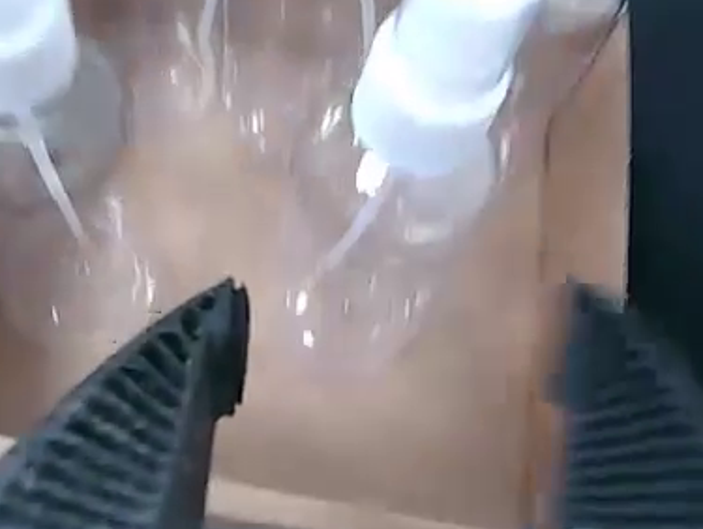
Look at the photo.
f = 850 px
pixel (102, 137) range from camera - 6.5 inches
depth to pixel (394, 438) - 9.0 inches
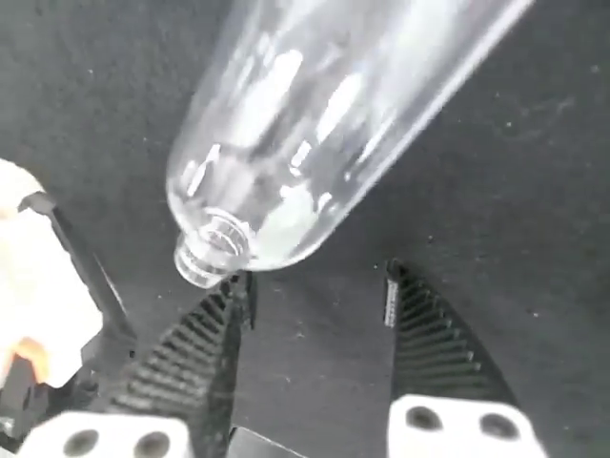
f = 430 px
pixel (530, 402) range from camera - 5.4 inches
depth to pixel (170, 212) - 5.9 inches
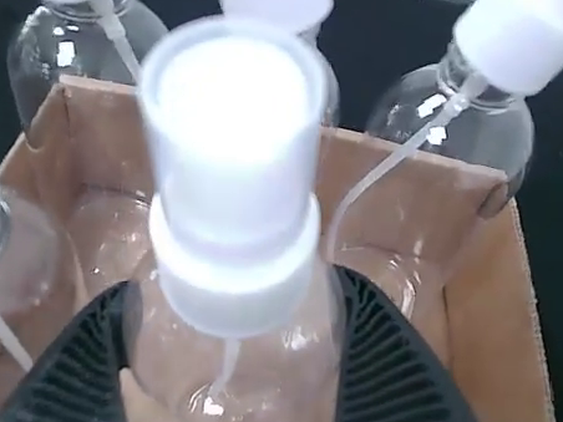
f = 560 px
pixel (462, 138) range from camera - 5.6 inches
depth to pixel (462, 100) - 5.3 inches
